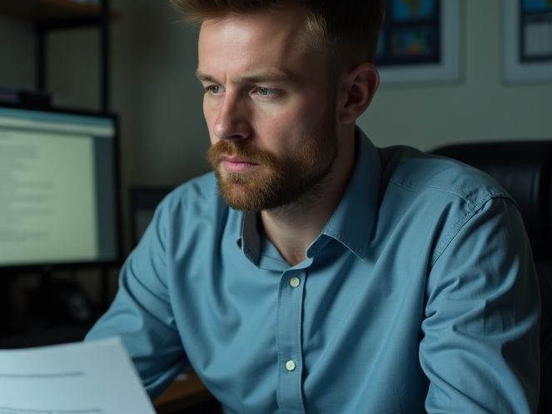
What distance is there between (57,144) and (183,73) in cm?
76

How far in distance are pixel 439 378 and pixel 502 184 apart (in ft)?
1.74

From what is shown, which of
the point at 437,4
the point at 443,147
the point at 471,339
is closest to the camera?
the point at 471,339

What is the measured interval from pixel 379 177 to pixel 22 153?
892 millimetres

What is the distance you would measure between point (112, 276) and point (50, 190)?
73 centimetres

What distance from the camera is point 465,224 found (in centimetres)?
112

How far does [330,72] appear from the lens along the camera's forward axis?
1222 mm

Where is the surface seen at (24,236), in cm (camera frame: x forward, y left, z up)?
(187, 53, -6)

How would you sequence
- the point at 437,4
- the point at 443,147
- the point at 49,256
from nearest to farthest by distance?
the point at 443,147 < the point at 49,256 < the point at 437,4

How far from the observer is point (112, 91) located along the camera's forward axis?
8.85 ft

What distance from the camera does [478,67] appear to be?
232 centimetres

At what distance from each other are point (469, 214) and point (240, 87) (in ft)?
1.06

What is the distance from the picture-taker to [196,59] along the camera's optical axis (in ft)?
8.58

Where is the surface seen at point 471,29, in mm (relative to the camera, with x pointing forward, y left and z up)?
(2320, -476, 435)

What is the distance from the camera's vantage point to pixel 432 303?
42.8 inches

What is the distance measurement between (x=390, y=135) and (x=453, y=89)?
0.19 meters

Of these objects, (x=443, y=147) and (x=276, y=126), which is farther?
(x=443, y=147)

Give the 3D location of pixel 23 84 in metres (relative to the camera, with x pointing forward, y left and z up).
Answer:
(2.45, 0.69, 0.34)

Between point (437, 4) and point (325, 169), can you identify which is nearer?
point (325, 169)

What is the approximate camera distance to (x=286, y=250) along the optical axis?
127 centimetres

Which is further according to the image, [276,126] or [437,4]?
[437,4]

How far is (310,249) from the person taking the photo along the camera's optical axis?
47.1 inches

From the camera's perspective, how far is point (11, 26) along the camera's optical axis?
2396mm
